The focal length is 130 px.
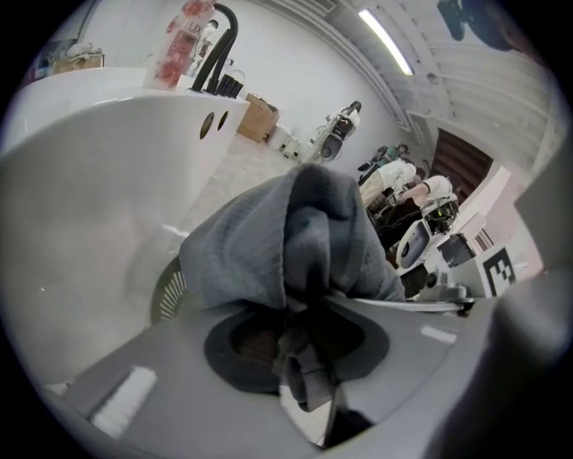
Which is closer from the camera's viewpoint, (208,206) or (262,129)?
(208,206)

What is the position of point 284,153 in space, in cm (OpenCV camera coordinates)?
(-14.0, -146.2, 244.0)

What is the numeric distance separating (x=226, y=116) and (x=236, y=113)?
0.23m

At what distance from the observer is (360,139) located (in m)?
2.79

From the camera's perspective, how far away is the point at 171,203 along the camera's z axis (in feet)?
1.21

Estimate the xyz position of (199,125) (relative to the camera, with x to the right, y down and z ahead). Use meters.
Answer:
(-0.282, -0.317, 0.305)

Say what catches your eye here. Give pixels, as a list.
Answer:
- cloth (268,241)

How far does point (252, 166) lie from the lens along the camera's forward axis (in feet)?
4.49

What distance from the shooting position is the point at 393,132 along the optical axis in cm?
265.2

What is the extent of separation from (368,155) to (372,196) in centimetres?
233.0

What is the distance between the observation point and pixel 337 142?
181.9cm

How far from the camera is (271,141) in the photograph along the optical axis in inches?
89.11

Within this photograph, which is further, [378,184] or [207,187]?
[378,184]

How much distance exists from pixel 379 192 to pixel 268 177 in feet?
4.76

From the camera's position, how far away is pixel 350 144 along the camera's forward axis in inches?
112.87

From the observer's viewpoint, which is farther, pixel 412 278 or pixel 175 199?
pixel 412 278

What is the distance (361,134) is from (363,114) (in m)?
0.50

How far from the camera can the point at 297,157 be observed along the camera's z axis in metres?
2.96
